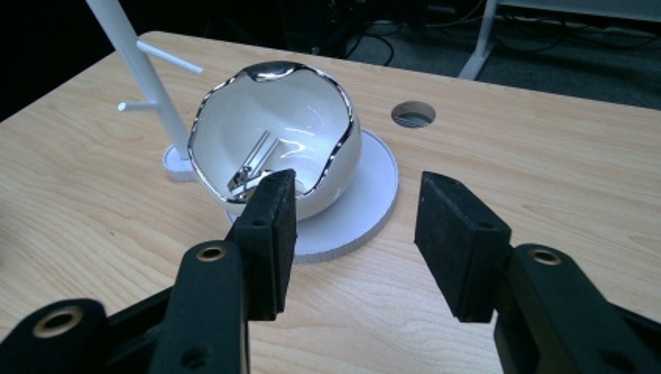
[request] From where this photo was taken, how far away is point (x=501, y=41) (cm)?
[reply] 164.8 centimeters.
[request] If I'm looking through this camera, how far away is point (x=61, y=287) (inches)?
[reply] 11.7 inches.
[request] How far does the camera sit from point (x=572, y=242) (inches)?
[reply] 10.5 inches.
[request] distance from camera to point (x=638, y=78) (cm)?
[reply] 136.5 centimeters.
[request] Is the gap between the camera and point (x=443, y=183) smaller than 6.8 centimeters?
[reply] No.
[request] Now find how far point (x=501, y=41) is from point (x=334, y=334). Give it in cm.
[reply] 182.8 centimeters.
